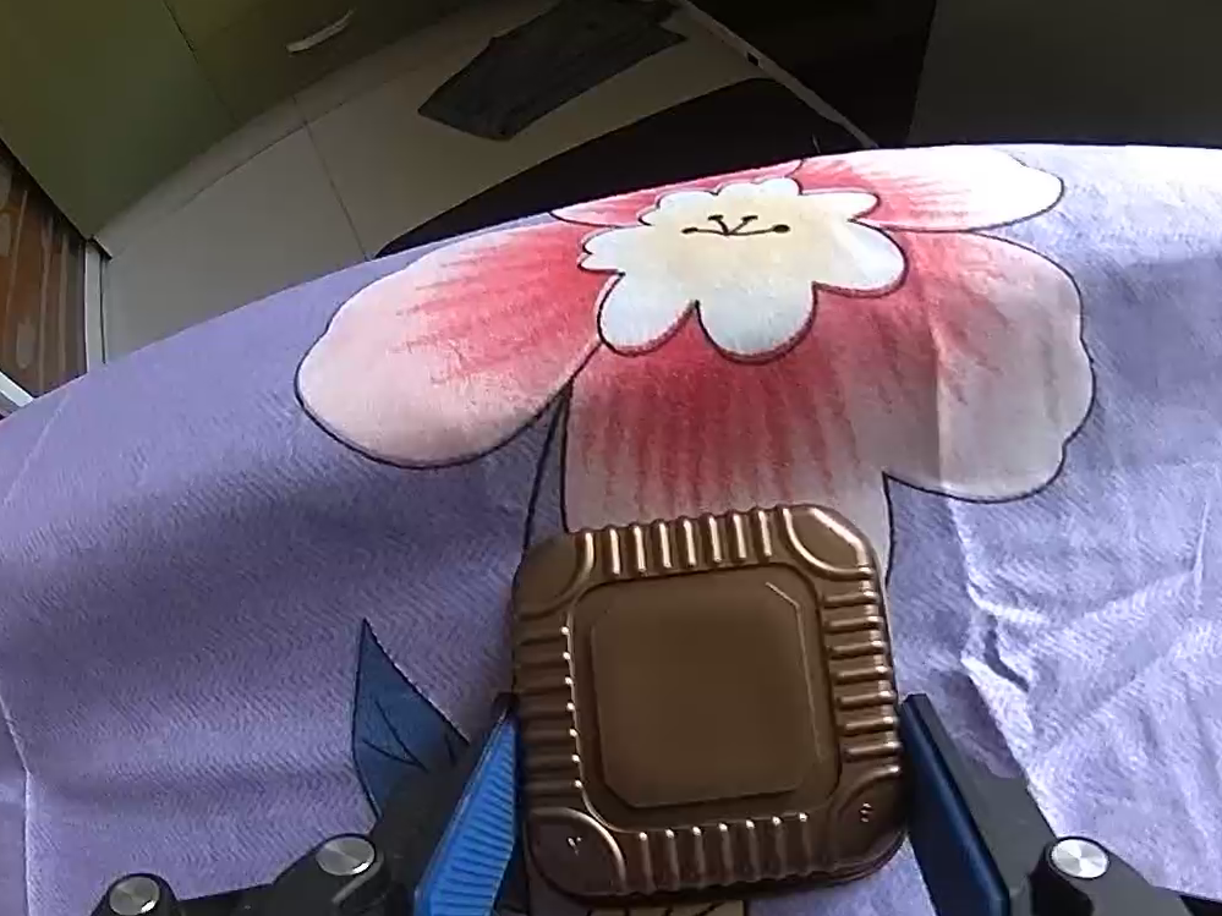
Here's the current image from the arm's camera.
Measured across, the brown square box at <700, 667> comes to 56 mm.
